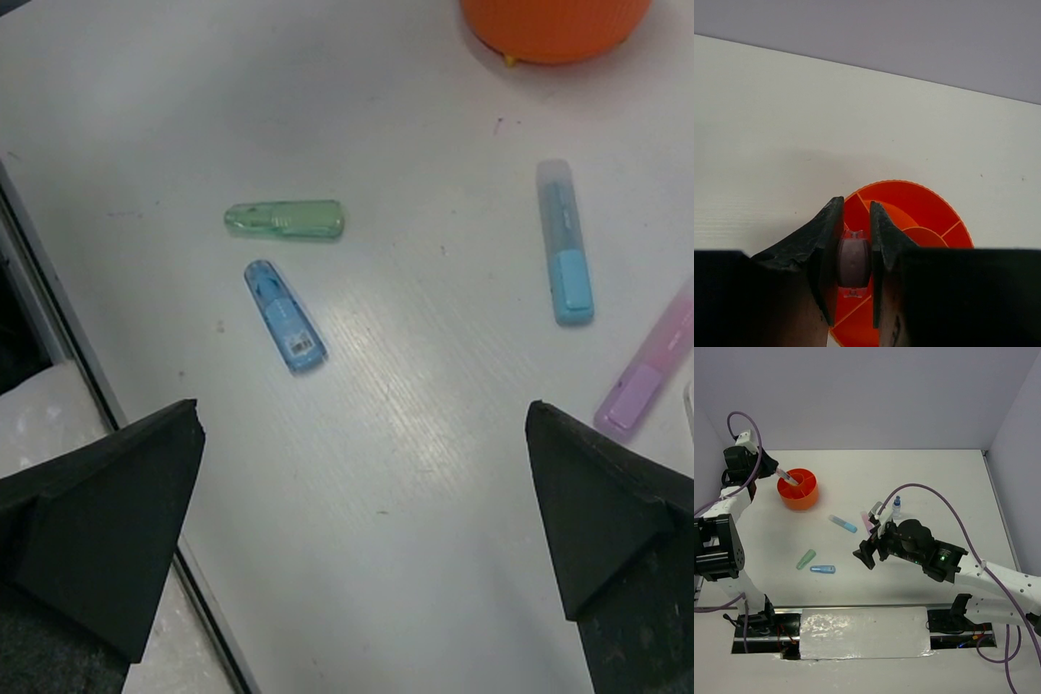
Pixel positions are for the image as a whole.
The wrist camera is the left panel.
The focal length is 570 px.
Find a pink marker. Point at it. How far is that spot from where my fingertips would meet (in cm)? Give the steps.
Where the fingertips would meet: pixel (361, 415), depth ~ 14.9 cm
Pink marker: pixel (658, 355), depth ~ 34.0 cm
Forward = object depth - fingertip depth = 34.0 - 14.9 = 19.1 cm
Right of the fingertips ~ 17.1 cm
Down from the fingertips ~ -1.2 cm
Distance = sqrt(forward**2 + right**2 + down**2) = sqrt(19.1**2 + 17.1**2 + (-1.2)**2) = 25.7 cm
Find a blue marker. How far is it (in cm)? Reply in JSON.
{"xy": [565, 260], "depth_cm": 36.2}
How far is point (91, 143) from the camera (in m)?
0.449
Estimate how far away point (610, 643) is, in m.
0.094
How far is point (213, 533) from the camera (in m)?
0.340
